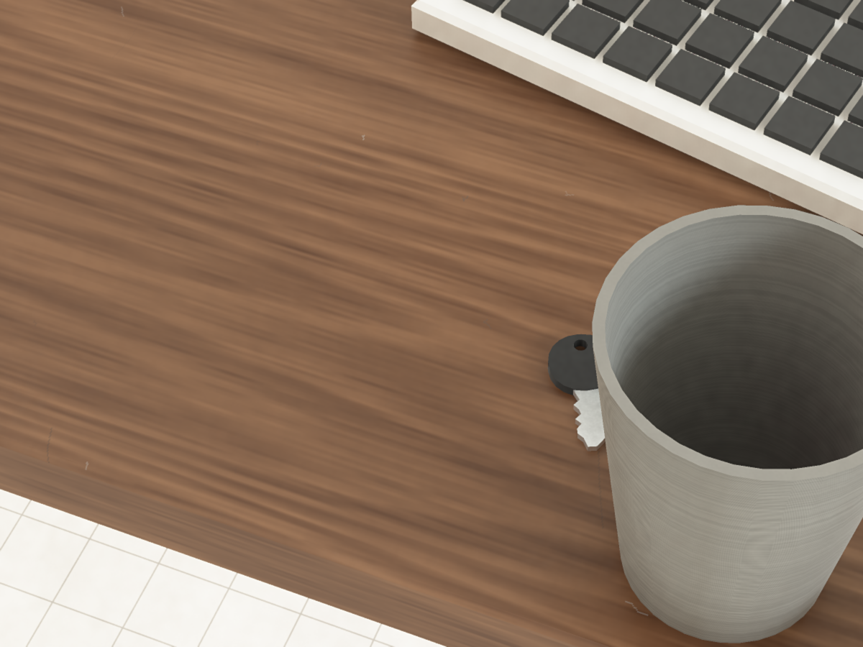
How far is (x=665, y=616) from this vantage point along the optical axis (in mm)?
526

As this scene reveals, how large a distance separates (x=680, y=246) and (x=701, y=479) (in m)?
0.067

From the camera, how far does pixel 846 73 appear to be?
626 millimetres

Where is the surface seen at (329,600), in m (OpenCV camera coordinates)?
(-0.029, 0.078, 0.564)

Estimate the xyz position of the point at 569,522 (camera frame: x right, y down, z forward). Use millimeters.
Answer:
(38, 55, 549)

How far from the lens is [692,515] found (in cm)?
46.7

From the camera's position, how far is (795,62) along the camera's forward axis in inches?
24.77

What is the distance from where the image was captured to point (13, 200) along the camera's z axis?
623mm

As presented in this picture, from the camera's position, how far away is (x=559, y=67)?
0.635 m

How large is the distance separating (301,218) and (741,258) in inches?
6.57

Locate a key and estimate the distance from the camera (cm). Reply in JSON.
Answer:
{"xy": [579, 384], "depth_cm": 57.3}

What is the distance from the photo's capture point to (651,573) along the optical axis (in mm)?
510

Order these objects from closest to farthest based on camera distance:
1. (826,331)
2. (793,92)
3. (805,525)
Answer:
(805,525), (826,331), (793,92)

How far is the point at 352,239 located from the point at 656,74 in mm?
110

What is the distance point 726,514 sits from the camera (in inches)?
18.08

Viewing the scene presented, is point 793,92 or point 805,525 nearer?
point 805,525

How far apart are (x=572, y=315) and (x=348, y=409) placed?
0.073m

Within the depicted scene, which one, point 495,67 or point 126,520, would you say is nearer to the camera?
point 126,520
